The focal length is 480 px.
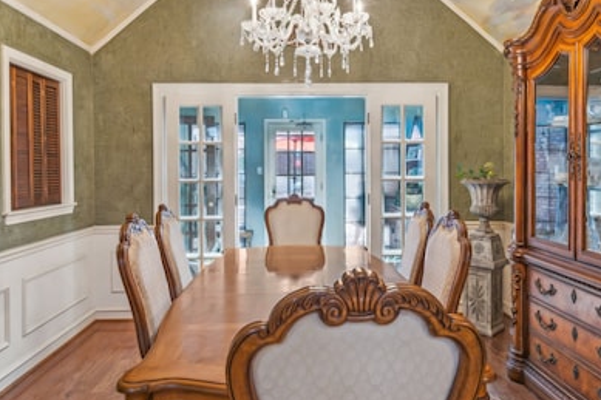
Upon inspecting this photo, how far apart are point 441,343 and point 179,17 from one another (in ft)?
12.4

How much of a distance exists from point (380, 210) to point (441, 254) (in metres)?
2.19

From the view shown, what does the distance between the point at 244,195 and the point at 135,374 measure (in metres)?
5.20

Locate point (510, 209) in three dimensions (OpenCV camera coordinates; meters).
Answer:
(1.81, 0.07, 4.09)

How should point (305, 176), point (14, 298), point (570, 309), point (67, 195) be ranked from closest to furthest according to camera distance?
point (570, 309) < point (14, 298) < point (67, 195) < point (305, 176)

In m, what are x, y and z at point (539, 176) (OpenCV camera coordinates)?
(1.36, -0.14, 2.68)

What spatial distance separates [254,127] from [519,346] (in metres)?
4.48

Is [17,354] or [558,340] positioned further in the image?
[17,354]

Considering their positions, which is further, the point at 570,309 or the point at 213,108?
the point at 213,108

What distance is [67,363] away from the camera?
3285 millimetres

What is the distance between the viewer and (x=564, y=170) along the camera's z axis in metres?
2.48

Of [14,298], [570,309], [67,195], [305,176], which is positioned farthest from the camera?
[305,176]

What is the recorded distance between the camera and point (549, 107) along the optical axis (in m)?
2.61

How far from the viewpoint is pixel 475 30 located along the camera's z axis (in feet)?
13.2

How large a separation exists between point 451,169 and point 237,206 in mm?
1903

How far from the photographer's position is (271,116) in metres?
6.45

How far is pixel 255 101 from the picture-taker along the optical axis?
637 cm

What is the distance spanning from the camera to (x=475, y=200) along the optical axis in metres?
3.70

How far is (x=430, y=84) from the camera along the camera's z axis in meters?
4.06

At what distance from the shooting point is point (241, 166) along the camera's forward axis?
6528 millimetres

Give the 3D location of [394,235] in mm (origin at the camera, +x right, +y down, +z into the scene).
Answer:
(847, 308, 4284)

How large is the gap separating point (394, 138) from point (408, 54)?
728mm

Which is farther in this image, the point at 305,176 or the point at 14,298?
the point at 305,176
